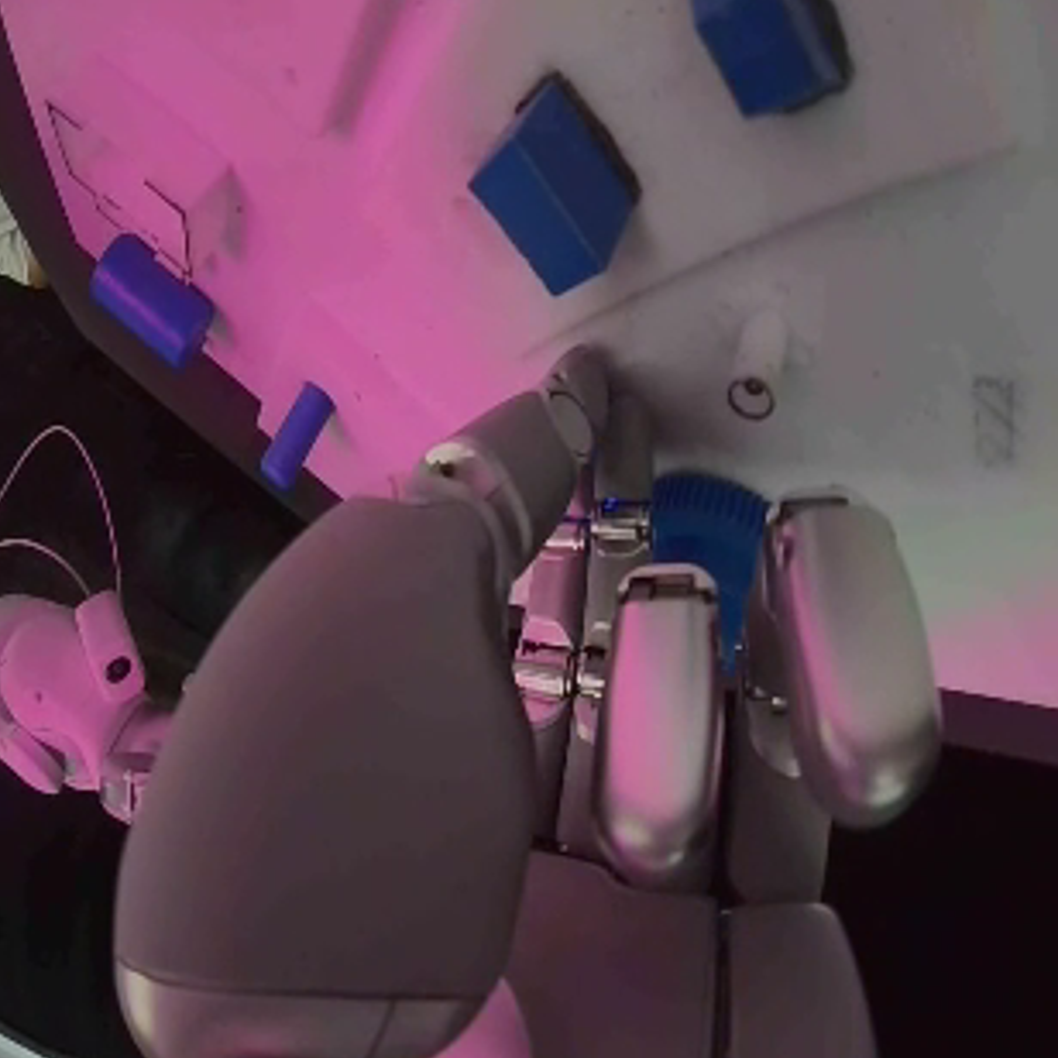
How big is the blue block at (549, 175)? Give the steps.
Physical size: about 2.0 cm
Opposite edges: (512, 127), (609, 251)
Size in the image = sqrt((609 - 512)^2 + (251 - 127)^2) = 157 px
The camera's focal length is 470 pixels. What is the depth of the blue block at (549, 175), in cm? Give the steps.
Depth = focal length * physical size / size in the image = 470 * 2.0 / 157 = 6.0 cm
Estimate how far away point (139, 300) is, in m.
0.18
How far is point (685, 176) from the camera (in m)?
0.06
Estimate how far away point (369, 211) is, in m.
0.10
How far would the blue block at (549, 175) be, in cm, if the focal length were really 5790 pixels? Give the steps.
Depth = focal length * physical size / size in the image = 5790 * 2.0 / 157 = 73.8 cm
